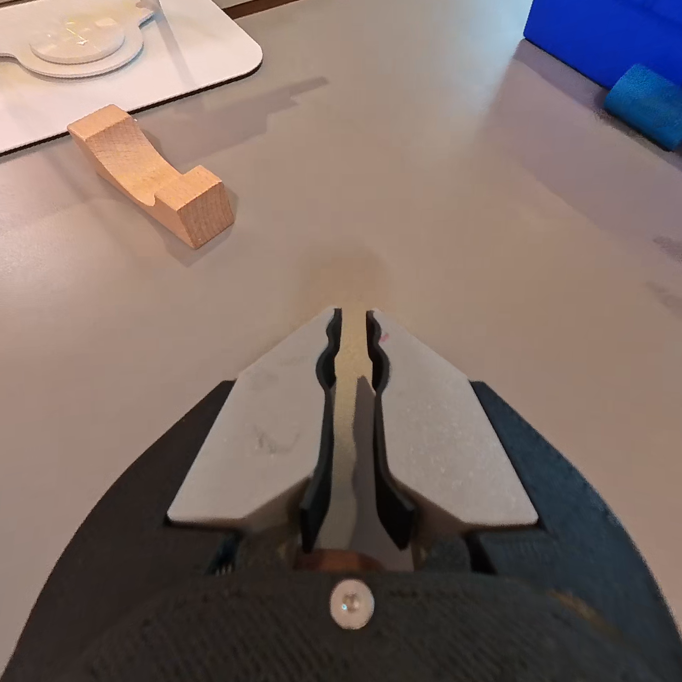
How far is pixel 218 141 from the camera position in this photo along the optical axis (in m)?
0.250

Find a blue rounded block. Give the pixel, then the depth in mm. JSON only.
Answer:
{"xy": [655, 106], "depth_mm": 250}

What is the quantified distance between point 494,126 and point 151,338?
0.269 m

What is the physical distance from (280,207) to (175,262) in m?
0.068

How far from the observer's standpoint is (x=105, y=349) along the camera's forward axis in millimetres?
180

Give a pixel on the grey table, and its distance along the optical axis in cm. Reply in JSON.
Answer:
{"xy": [392, 190], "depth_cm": 23.5}

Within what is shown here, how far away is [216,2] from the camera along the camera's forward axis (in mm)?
331

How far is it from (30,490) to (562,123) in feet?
1.253

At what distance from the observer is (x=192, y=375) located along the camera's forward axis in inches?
6.90

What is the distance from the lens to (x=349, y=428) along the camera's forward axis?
166mm

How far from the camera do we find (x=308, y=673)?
0.143ft

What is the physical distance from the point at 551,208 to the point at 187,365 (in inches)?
9.16

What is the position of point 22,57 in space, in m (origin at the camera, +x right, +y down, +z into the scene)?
(-0.219, -0.196, 0.268)

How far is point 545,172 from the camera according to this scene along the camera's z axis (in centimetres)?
24.6

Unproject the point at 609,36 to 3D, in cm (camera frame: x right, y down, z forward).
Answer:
(20.0, -22.6, 27.1)

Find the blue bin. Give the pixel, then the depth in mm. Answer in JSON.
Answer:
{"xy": [679, 22], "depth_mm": 235}

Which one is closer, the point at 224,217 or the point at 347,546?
the point at 347,546

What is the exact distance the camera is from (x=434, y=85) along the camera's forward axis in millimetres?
287

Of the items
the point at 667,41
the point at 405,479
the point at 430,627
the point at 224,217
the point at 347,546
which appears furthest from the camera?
the point at 667,41

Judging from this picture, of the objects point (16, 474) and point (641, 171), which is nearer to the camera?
point (16, 474)

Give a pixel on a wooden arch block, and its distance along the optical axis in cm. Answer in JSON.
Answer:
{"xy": [148, 170], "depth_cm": 22.0}
